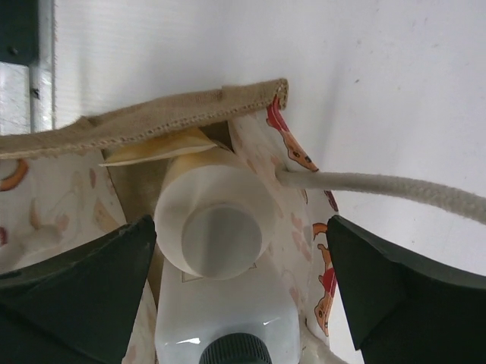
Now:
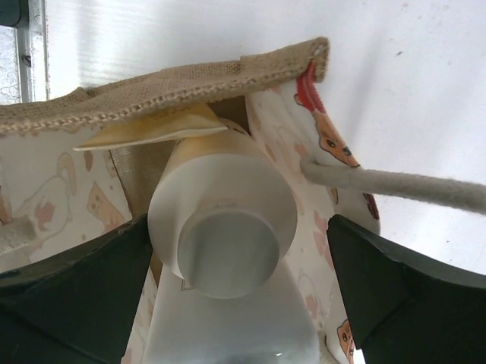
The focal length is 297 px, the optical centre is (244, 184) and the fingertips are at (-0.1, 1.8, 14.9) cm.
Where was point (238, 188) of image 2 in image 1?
[227, 191]
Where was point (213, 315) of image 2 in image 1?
[210, 297]
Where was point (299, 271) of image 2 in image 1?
[282, 267]
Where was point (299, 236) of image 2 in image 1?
[280, 237]
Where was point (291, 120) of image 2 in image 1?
[266, 138]
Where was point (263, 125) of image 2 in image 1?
[245, 143]
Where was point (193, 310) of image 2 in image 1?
[193, 295]
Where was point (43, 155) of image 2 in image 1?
[62, 174]
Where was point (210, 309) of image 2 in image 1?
[208, 292]
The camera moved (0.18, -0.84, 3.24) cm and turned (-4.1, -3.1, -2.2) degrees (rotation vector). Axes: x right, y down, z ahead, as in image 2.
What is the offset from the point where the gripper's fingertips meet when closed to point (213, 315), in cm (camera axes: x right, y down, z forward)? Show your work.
Match in image 1: (210, 297)
Lens distortion: small
Corrected for the turn = (210, 297) rotated by (4.1, 3.1, 2.2) degrees = (223, 272)
Shift in y = 272 - 315 = -43 px
Pixels from centre = 272 - 184 = 88 px
Depth = (focal length * move down - pixels from centre * move ahead) / shift = (297 * (-0.84) - 88 * 3.24) / (-43) = (-249.48 - 285.12) / (-43) = -534.6 / (-43) = 12.4 cm
Right of the camera = (x - centre x) * depth / focal length = (213 - 244) * 12.4 / 297 = -1.3 cm
Down from the camera = (y - centre y) * depth / focal length = (315 - 184) * 12.4 / 297 = 5.5 cm
From the fingertips = (right, down, depth) - fingertips = (-1.3, 5.5, 12.4) - (-0.1, 1.8, 14.9) = (-1.2, 3.7, -2.5) cm
If I closed now, would that point be between the fingertips? maybe
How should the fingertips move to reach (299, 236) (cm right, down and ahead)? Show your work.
Match in image 1: (280, 237)
Lens distortion: small, but there's too little parallax to triangulate reliably
Depth: about 20.4 cm
Right of the camera = (x - centre x) * depth / focal length = (299 - 244) * 20.4 / 297 = 3.8 cm
Down from the camera = (y - centre y) * depth / focal length = (236 - 184) * 20.4 / 297 = 3.6 cm
From the fingertips = (right, down, depth) - fingertips = (3.8, 3.6, 20.4) - (-0.1, 1.8, 14.9) = (3.9, 1.8, 5.5) cm
If I closed now, would that point be between the fingertips? no
